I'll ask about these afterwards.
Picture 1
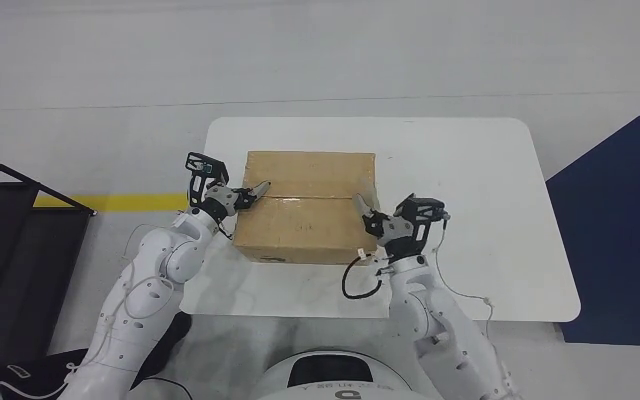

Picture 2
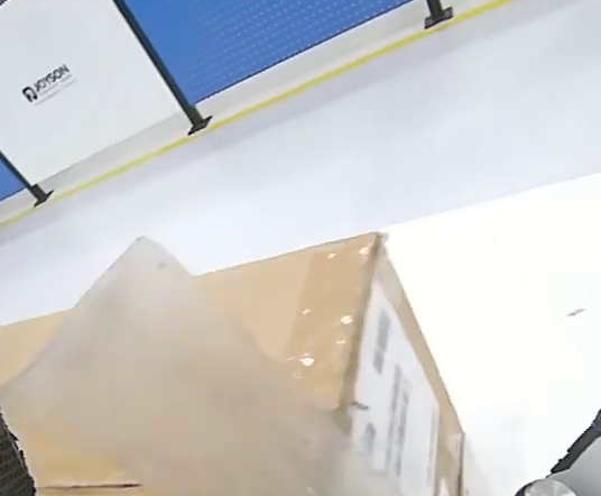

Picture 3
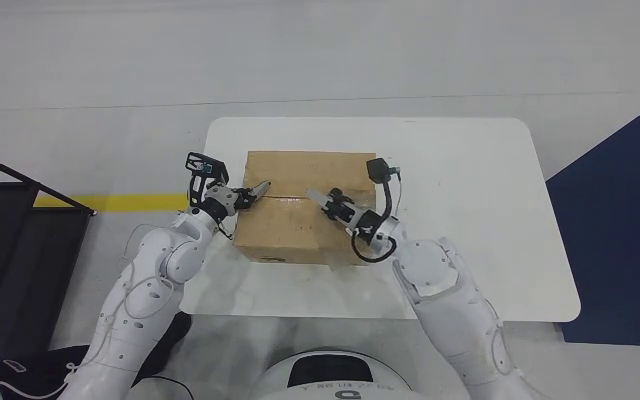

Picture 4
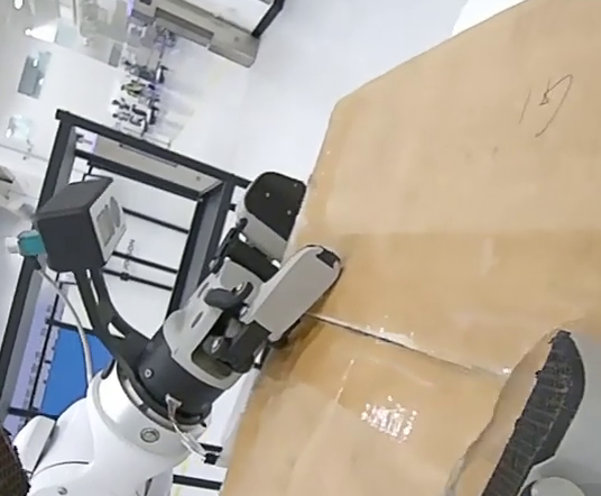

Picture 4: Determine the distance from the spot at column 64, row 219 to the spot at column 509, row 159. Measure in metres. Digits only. 0.218
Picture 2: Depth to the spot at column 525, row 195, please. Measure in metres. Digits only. 0.463
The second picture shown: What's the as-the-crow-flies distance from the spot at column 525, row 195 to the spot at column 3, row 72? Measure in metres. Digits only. 3.566
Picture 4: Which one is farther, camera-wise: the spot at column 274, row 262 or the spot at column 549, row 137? spot at column 274, row 262
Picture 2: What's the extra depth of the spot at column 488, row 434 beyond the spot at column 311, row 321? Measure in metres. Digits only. 0.094
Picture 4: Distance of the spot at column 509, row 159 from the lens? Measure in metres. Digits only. 0.167
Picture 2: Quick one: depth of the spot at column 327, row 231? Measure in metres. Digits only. 1.839
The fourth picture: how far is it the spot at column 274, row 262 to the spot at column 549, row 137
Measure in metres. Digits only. 0.230
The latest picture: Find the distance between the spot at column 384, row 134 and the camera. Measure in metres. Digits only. 0.256
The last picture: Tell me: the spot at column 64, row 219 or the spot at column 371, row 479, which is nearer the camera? spot at column 371, row 479
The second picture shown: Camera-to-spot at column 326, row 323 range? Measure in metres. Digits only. 0.208
